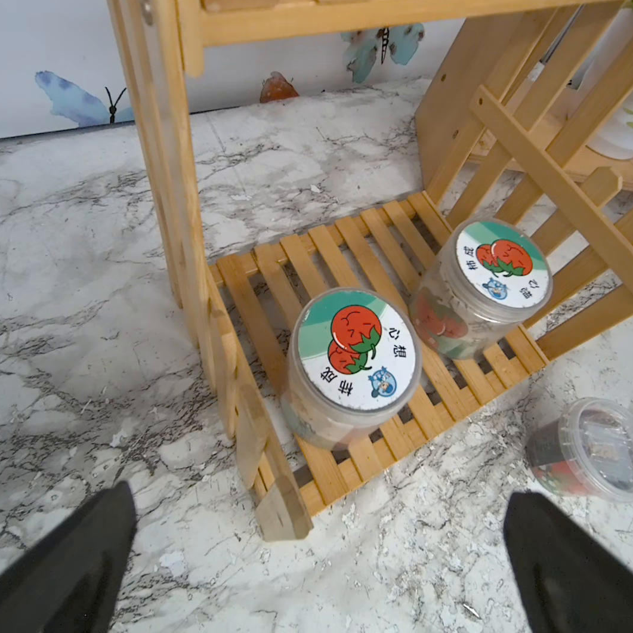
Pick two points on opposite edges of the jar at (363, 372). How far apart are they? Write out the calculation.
True size ≈ 8.0 cm
Opposite edges: (288, 360), (419, 381)
Size in the image = √((419 - 288)² + (381 - 360)²) = 133 px
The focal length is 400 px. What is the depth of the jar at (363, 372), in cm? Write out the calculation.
Depth = focal length × true size / size in the image = 400 × 8.0 / 133 = 24.1 cm
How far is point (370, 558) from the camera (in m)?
0.289
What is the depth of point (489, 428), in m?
0.355
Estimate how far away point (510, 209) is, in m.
0.362
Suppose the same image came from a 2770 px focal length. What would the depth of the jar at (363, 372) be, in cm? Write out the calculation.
Depth = focal length × true size / size in the image = 2770 × 8.0 / 133 = 166.6 cm
